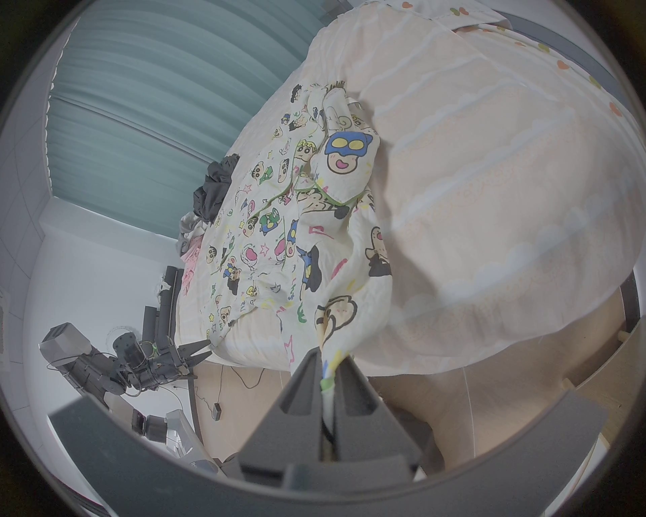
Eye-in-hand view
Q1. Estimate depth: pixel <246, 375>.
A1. 995 millimetres.

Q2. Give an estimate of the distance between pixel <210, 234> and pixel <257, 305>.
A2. 572 millimetres.

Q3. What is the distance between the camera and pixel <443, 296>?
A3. 109 millimetres.

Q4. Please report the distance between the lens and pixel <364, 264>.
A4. 109 millimetres.

